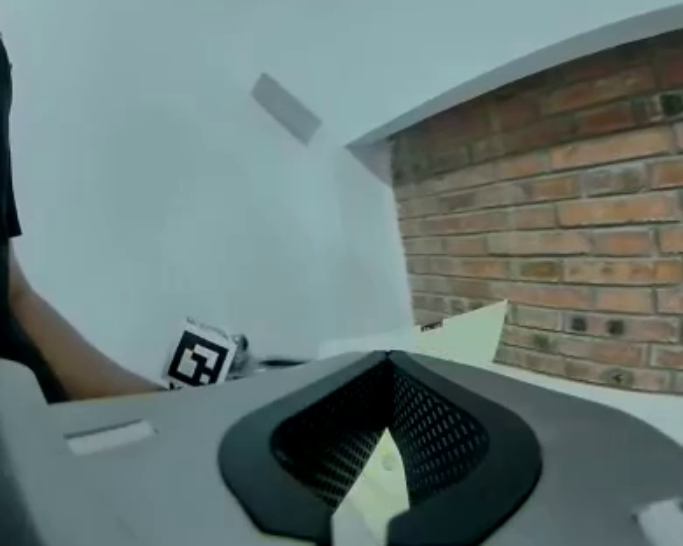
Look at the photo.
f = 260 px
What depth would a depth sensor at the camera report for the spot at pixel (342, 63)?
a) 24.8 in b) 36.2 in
a
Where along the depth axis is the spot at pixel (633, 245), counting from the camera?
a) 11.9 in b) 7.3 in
a
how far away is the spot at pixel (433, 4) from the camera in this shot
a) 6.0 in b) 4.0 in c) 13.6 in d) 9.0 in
c
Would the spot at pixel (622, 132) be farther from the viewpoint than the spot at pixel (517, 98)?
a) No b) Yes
a
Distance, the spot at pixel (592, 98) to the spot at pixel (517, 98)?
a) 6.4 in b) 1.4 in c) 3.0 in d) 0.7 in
a
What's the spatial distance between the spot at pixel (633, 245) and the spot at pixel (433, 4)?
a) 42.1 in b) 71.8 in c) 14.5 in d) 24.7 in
d
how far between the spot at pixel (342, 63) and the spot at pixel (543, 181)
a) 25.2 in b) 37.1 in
a
